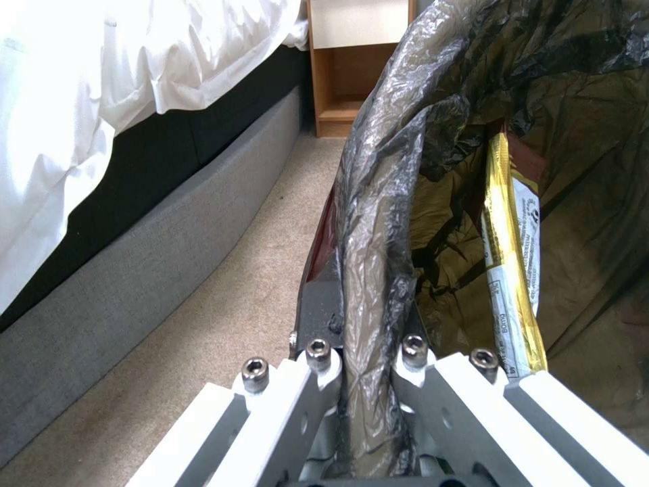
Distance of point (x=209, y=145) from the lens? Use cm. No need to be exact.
Approximately 79 cm
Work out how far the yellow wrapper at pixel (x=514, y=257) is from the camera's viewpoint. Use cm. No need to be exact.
Approximately 14 cm
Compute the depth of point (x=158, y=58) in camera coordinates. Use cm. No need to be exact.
Approximately 48 cm
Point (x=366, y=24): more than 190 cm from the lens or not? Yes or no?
No
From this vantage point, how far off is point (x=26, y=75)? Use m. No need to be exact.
Approximately 0.36 m
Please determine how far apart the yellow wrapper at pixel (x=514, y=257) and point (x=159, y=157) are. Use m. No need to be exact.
Approximately 0.66 m
